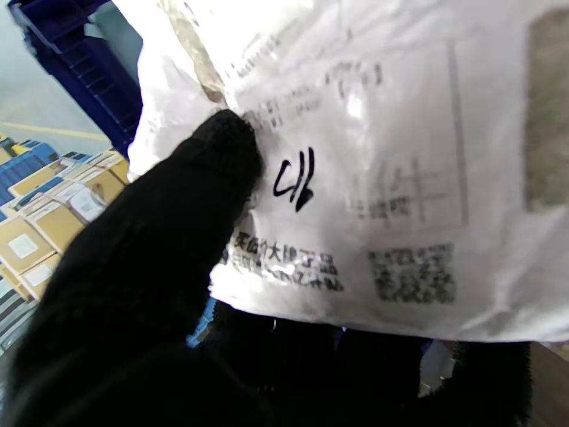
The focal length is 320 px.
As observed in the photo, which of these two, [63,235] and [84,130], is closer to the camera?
[63,235]

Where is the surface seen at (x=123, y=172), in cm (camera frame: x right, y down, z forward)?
(-26.8, -6.7, 55.7)

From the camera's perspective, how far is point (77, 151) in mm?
568

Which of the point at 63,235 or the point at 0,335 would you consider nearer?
the point at 0,335

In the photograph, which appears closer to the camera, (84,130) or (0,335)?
(0,335)

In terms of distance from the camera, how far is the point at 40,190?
52.7 centimetres

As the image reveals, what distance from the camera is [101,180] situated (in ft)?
1.79

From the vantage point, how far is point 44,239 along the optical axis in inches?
19.21

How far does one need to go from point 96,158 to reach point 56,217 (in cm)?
11.8

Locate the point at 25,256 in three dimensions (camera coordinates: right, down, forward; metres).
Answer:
(-0.365, 0.061, 0.473)

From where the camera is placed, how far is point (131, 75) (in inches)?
12.43

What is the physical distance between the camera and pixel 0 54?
0.64 metres

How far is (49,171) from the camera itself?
21.43 inches

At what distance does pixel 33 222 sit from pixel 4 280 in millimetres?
90

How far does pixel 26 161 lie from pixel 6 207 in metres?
0.09

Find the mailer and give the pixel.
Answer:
(411, 166)

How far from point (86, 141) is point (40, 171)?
0.283 feet

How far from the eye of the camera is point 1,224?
493 mm
